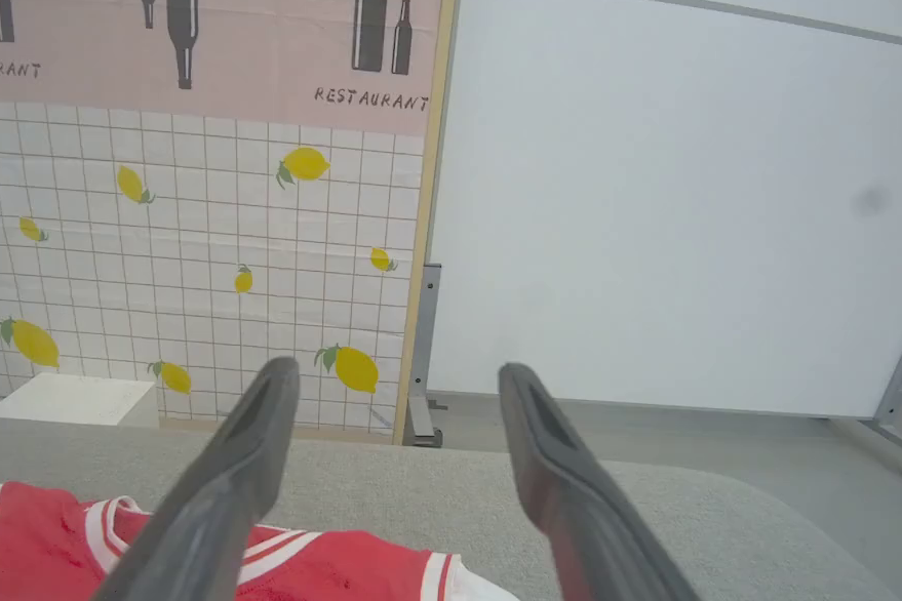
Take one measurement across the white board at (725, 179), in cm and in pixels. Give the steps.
True size ≈ 80.6 cm
Opposite edges: (698, 407), (745, 17)
Size in the image = √((745 - 698)² + (407 - 17)²) = 393 px
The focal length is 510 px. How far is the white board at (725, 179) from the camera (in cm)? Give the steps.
Distance from the camera = focal length · true size / size in the image = 510 · 80.6 / 393 = 104.6 cm
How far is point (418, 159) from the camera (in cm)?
80.5
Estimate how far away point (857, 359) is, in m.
1.129
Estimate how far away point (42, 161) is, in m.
0.804
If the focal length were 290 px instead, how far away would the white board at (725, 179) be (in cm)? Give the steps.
Distance from the camera = focal length · true size / size in the image = 290 · 80.6 / 393 = 59.5 cm
